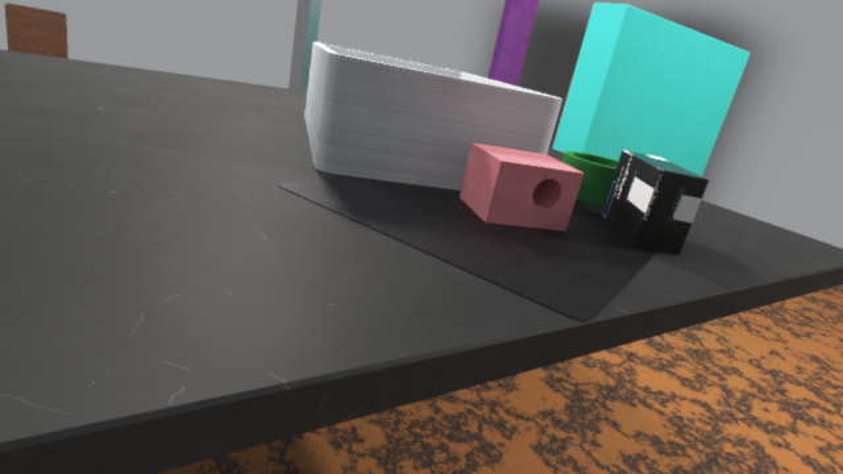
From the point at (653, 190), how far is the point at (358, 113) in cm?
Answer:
28.6 cm.
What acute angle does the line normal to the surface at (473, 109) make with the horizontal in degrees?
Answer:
0 deg.
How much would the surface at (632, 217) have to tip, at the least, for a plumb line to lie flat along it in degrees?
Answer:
0 deg.
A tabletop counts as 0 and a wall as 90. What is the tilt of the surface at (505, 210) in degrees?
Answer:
90 deg.
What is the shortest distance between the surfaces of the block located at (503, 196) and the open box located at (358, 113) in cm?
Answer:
2.7 cm.
